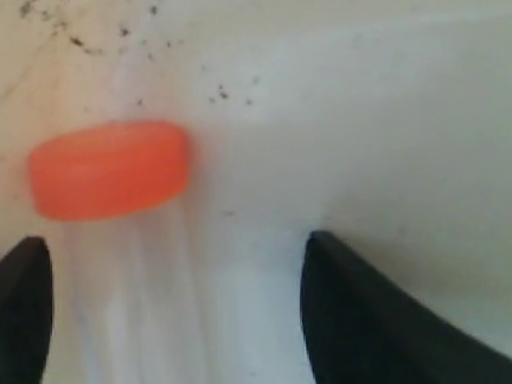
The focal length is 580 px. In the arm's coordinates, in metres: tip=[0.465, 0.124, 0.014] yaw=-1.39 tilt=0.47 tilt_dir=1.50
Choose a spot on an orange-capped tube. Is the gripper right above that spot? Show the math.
Orange-capped tube: pixel (108, 170)
Spot straight below the gripper: (190, 261)
Error right in the picture ≈ -0.009 m
Error up in the picture ≈ 0.025 m
Picture right, in the arm's axes = (cos(yaw), sin(yaw)) = (cos(-1.39), sin(-1.39)) = (0.180, -0.984)
Picture up, in the arm's axes = (-sin(yaw), cos(yaw)) = (0.984, 0.180)
Move = error right * picture right + error up * picture up = -0.009 * (0.180, -0.984) + 0.025 * (0.984, 0.180) = (0.023, 0.013) m
New position = tip + move = (0.465, 0.124) + (0.023, 0.013) = (0.488, 0.137) m
Length of the move = sqrt(0.023^2 + 0.013^2) = 0.026 m
Lined up (within 0.02 m)? 0.026 >= 0.02, so no
